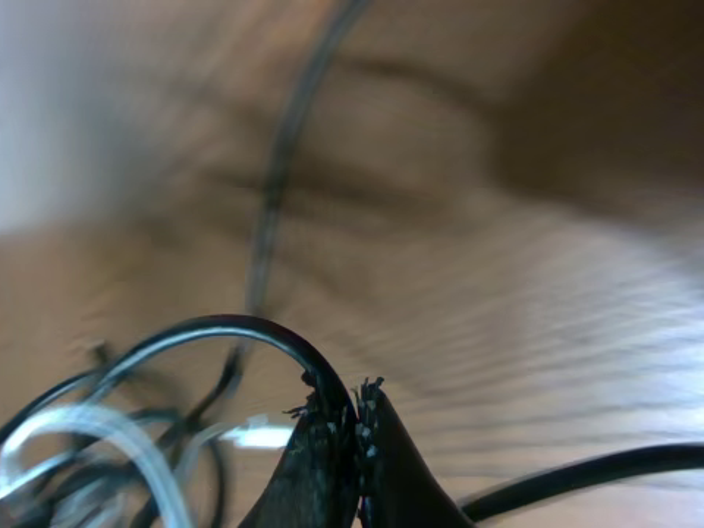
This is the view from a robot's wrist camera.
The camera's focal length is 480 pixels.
Q1. Find the distance between the point at (386, 93) and the camera. A rough figure will do. Reply in plain English.
A1. About 146 mm from the camera.

Q2. Tell me the distance between the camera and the point at (140, 275). A rough figure will do. Reply in plain English.
A2. Estimated at 317 mm.

Q3. Compare the point at (336, 192) with the point at (18, 194): which one is closer to the camera? Reply in plain English.
A3. Pretty sure it's the point at (336, 192).

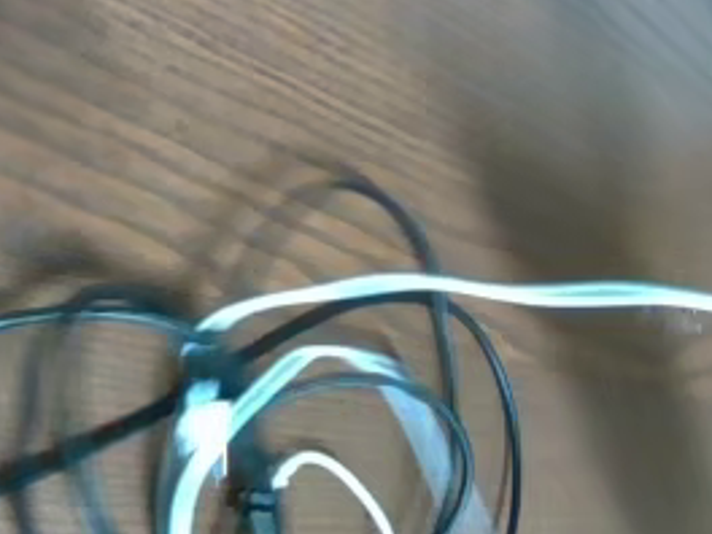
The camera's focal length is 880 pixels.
Q4. Find the distance between the point at (659, 14) and the camera. A rough figure will do. Reply in plain English.
A4. About 578 mm from the camera.

Q5. Tell me the distance between the camera and the point at (591, 392). A rough figure will do. Reply in plain English.
A5. Estimated at 497 mm.

Q6. Compare the point at (511, 109) with the point at (624, 211): which one is closer to the camera? Reply in plain English.
A6. Pretty sure it's the point at (511, 109).

